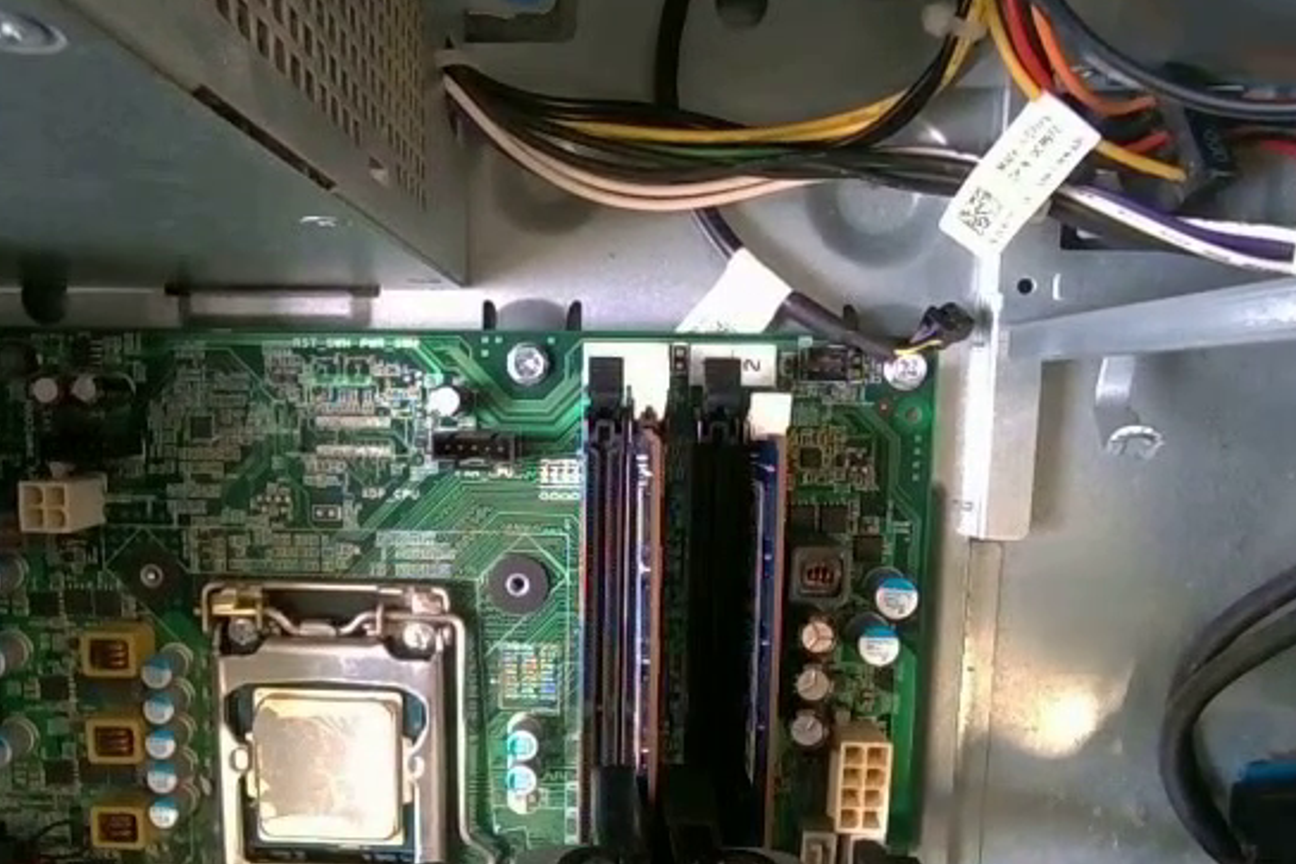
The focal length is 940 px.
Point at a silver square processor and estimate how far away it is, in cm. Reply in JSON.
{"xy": [327, 746], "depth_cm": 18.9}
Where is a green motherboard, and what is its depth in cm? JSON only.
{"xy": [210, 627], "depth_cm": 18.7}
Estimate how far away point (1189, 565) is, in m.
0.200
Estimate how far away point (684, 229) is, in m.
0.187
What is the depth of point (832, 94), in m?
0.183
